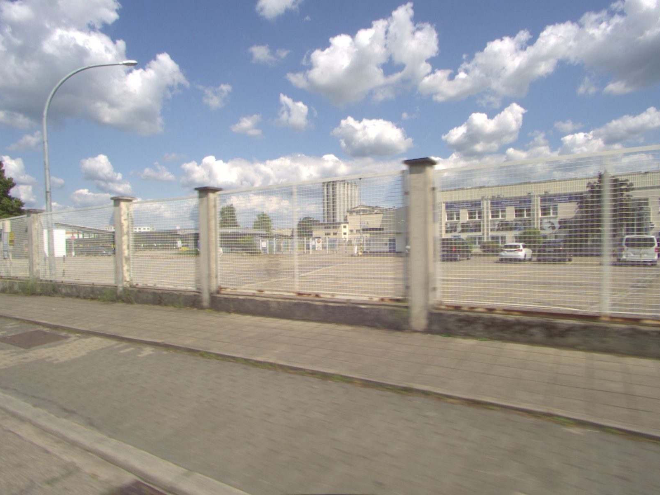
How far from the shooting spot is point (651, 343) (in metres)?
4.36

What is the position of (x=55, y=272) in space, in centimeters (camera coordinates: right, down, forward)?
(-793, 68, 1166)

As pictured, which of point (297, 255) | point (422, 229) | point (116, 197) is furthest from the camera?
point (116, 197)

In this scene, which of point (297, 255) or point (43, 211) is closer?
point (297, 255)

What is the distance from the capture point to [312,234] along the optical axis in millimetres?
6868

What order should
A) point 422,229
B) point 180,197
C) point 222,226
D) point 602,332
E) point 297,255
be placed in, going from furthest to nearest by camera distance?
point 180,197
point 222,226
point 297,255
point 422,229
point 602,332

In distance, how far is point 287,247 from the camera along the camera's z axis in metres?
7.15

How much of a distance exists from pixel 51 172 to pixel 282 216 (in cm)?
1032

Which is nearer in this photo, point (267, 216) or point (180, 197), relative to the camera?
point (267, 216)

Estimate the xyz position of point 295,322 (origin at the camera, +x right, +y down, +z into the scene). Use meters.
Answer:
(-0.59, 1.22, 6.82)

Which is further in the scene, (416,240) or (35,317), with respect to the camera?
(35,317)

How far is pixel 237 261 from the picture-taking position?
25.4ft

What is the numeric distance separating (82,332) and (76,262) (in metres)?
4.84

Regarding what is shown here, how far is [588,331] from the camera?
4686 mm

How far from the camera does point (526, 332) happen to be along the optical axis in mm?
5032

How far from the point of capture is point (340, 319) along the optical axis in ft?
21.3

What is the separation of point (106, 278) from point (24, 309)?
179 cm

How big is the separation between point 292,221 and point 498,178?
3414 mm

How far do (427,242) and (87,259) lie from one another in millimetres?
9222

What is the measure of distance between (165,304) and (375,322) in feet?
16.6

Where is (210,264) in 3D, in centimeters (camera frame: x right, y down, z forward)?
(-238, 32, 810)

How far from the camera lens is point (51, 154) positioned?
43.3ft

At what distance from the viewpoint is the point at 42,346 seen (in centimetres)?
637
